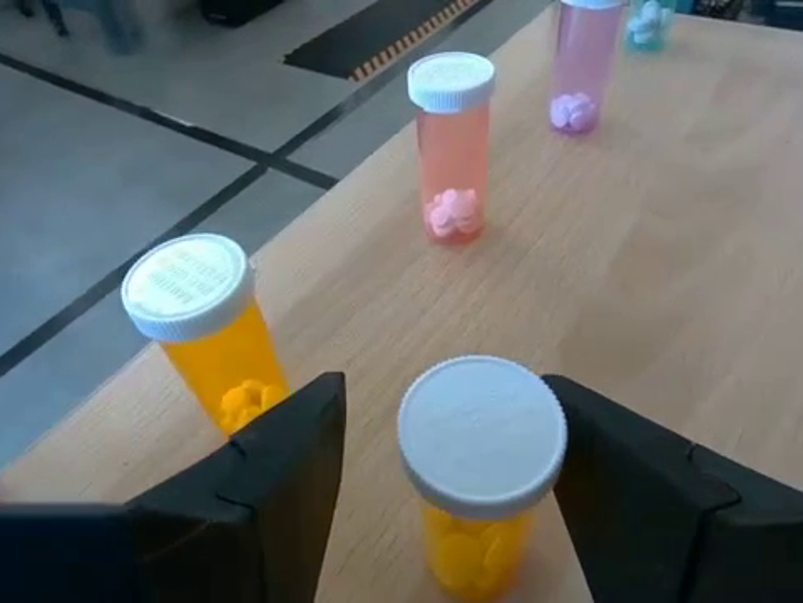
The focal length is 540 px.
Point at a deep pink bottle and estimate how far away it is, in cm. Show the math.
Position in the image: (584, 67)
Edge pixels: (553, 62), (610, 69)
Apparent size = √((610 - 553)² + (69 - 62)²) = 57 px
Actual size ≈ 2.4 cm
Distance = focal length · actual size / apparent size = 540 · 2.4 / 57 = 22.7 cm
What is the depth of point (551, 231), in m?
0.203
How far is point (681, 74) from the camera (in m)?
0.272
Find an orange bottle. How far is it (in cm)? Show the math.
Position in the image: (199, 327)
Edge pixels: (169, 360), (255, 296)
Apparent size = √((255 - 169)² + (360 - 296)²) = 107 px
Actual size ≈ 2.3 cm
Distance = focal length · actual size / apparent size = 540 · 2.3 / 107 = 11.6 cm
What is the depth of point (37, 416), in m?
1.342
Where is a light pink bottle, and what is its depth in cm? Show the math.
Position in the image: (449, 151)
Edge pixels: (450, 52), (450, 243)
Apparent size = 243 - 52 = 191 px
Actual size ≈ 6.6 cm
Distance = focal length · actual size / apparent size = 540 · 6.6 / 191 = 18.7 cm
